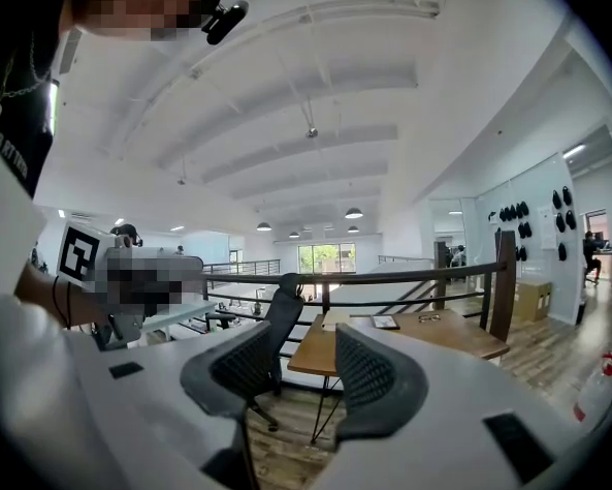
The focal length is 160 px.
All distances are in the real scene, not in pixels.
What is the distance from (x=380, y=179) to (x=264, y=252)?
4897 millimetres

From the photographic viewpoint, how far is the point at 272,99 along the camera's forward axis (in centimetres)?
192.8

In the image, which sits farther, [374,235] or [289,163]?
[374,235]

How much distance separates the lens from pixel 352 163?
4.053 metres

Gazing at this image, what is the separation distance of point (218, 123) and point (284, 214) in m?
4.123

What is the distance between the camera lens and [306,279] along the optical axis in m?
1.175

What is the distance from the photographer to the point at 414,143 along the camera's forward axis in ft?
6.886

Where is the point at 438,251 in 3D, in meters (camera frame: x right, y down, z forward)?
(2.057, 0.106, 2.011)

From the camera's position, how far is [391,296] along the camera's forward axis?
222.8 centimetres

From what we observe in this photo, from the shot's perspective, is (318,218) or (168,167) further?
(318,218)

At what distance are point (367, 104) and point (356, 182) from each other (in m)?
2.877

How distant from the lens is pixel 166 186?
3.597m

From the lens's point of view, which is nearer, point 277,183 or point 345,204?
point 277,183

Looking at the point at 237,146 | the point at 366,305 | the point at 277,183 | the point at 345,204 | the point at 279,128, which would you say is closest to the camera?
the point at 366,305

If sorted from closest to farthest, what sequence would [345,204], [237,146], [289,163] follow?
[237,146] < [289,163] < [345,204]

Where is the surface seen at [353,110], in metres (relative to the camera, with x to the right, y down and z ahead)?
(0.856, -2.430, 2.238)

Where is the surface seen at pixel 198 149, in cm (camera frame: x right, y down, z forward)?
(-245.7, -218.7, 283.5)

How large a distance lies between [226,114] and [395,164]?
3.799 meters

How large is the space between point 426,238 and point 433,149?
2016mm

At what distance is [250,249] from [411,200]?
5.190 metres

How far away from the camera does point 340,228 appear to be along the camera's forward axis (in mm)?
6343

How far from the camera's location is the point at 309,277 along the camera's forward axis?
1187 mm

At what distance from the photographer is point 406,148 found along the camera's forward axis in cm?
248.9
